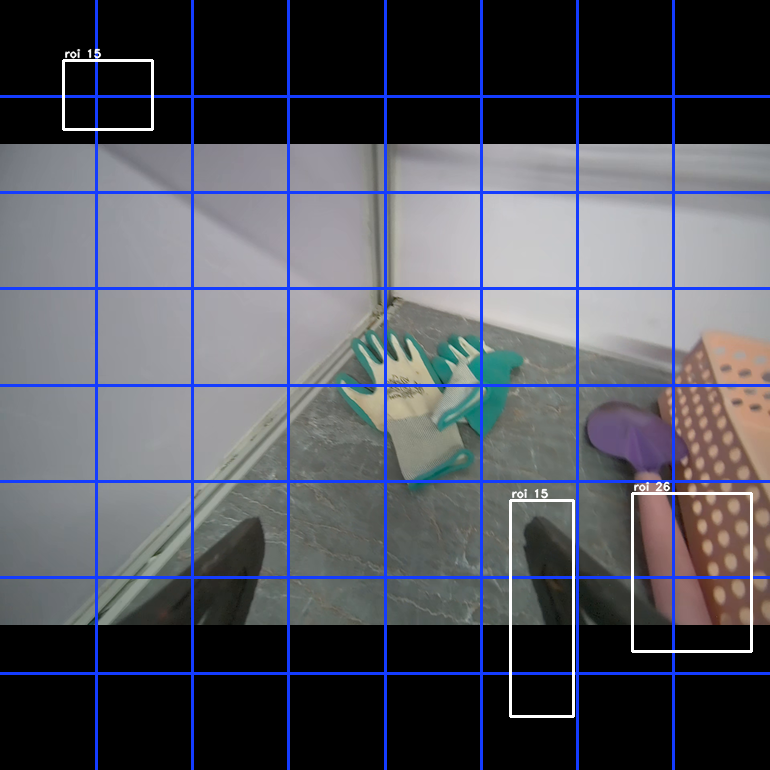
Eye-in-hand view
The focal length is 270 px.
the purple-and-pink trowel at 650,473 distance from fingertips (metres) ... 0.26
